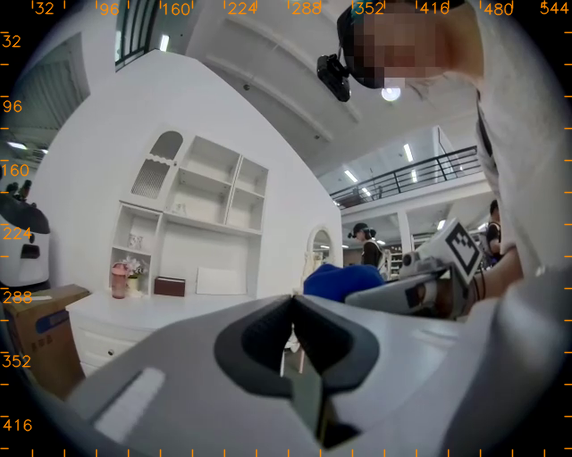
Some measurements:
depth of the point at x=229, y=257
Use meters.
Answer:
1.08 metres
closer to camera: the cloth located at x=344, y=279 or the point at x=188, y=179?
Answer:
the cloth located at x=344, y=279
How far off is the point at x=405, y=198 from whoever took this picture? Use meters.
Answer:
2.88 metres
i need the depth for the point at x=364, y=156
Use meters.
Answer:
4.29 metres
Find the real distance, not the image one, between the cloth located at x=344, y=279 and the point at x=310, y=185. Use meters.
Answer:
1.98 metres
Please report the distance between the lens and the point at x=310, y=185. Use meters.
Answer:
1.96 metres
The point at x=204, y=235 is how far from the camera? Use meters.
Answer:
0.98 metres
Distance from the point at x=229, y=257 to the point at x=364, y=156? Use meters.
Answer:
5.53 metres
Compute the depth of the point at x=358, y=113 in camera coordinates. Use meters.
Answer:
3.83 metres
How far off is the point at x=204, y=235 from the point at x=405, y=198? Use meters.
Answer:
4.35 metres
